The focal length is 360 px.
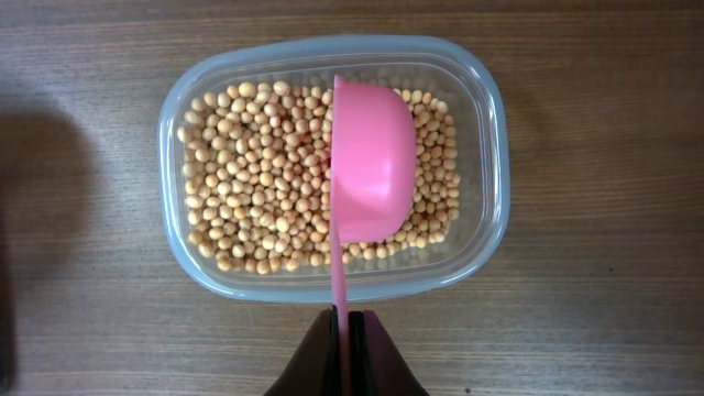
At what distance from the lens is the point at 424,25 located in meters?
0.23

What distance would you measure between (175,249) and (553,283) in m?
0.23

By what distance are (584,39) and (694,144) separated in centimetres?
9.9

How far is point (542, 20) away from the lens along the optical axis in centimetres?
22.9

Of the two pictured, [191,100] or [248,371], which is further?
[248,371]

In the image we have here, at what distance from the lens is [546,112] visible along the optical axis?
23.1 centimetres

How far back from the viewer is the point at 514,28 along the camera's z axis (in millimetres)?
229

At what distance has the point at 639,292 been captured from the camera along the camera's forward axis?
0.23m

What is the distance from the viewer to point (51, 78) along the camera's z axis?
236 mm

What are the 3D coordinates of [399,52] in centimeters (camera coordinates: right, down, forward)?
(2.3, -6.6, 16.1)

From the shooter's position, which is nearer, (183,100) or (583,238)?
(183,100)

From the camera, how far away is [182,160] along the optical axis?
0.16 metres

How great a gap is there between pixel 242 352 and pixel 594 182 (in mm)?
259

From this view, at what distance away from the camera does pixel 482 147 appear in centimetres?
16.9

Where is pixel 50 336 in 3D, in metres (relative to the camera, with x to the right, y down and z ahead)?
(-0.204, 0.095, 0.242)

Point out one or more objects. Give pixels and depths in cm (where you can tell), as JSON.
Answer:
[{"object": "pink scoop", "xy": [372, 165], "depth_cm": 13.0}, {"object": "clear tub", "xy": [497, 165]}, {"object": "beans", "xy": [253, 188], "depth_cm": 17.6}]

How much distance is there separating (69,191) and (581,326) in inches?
13.94
